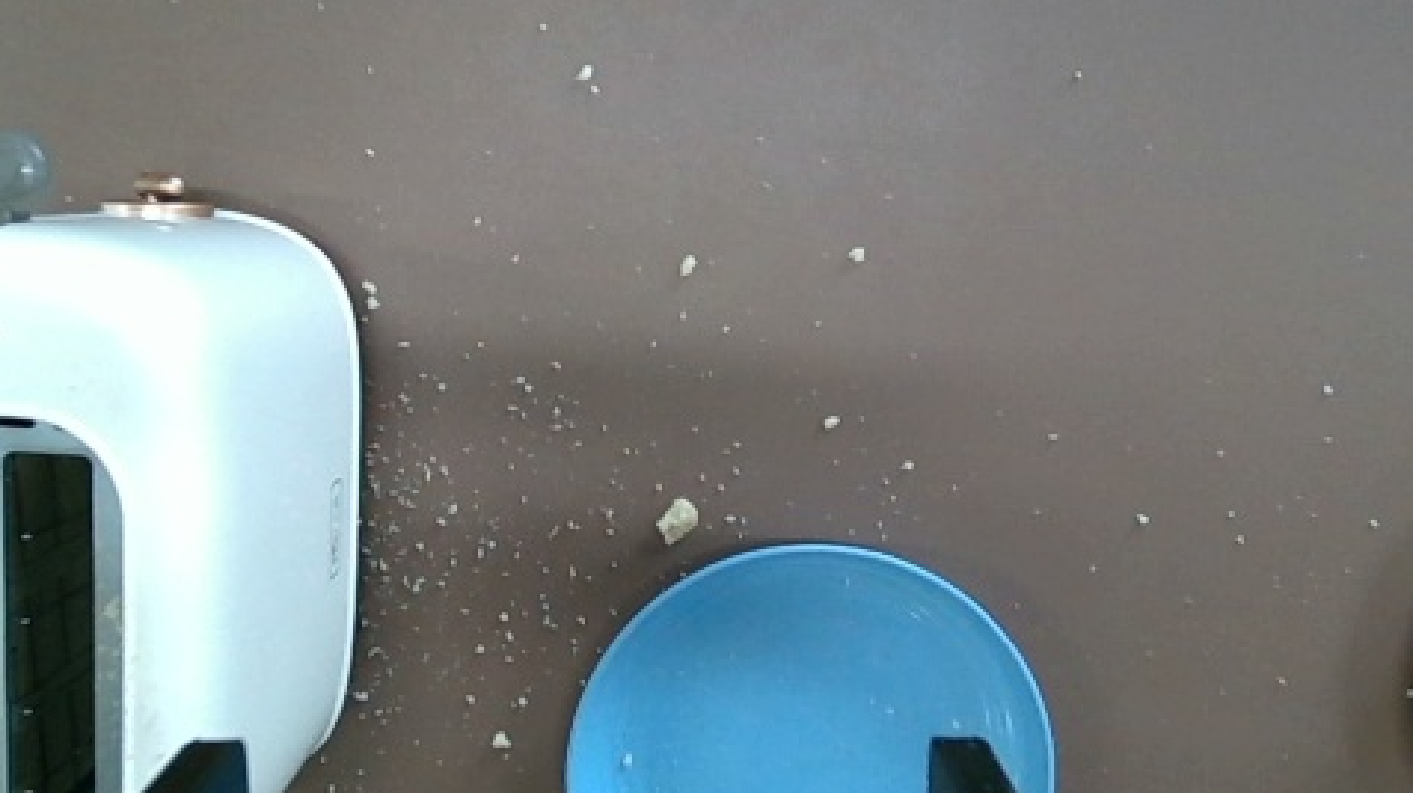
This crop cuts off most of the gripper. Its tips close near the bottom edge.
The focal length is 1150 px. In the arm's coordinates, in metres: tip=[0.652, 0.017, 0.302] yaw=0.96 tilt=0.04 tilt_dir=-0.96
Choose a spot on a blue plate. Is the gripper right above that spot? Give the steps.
Blue plate: pixel (764, 708)
Spot straight below the gripper: (653, 382)
Gap right in the picture ~ 0.043 m
Gap up in the picture ~ -0.137 m
Picture right, in the arm's axes = (cos(yaw), sin(yaw)) = (cos(0.96), sin(0.96)) = (0.574, 0.819)
Picture up, in the arm's axes = (-sin(yaw), cos(yaw)) = (-0.819, 0.574)
Move = gap right * picture right + gap up * picture up = 0.043 * (0.574, 0.819) + (-0.137) * (-0.819, 0.574) = (0.137, -0.043) m
Target = tip + move = (0.652, 0.017) + (0.137, -0.043) = (0.789, -0.026) m
Length of the move = sqrt(0.137**2 + (-0.043)**2) = 0.144 m
Lined up (within 0.02 m)? 0.144 >= 0.02, so no
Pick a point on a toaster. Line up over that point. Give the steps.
Toaster: pixel (126, 375)
Spot straight below the gripper: (653, 382)
Gap right in the picture ~ -0.138 m
Gap up in the picture ~ 0.033 m
Picture right, in the arm's axes = (cos(yaw), sin(yaw)) = (cos(0.96), sin(0.96)) = (0.574, 0.819)
Picture up, in the arm's axes = (-sin(yaw), cos(yaw)) = (-0.819, 0.574)
Move = gap right * picture right + gap up * picture up = -0.138 * (0.574, 0.819) + 0.033 * (-0.819, 0.574) = (-0.106, -0.094) m
Target = tip + move = (0.652, 0.017) + (-0.106, -0.094) = (0.546, -0.077) m
Length of the move = sqrt((-0.106)**2 + (-0.094)**2) = 0.142 m
Already lined up (within 0.02 m)? 0.142 >= 0.02, so no
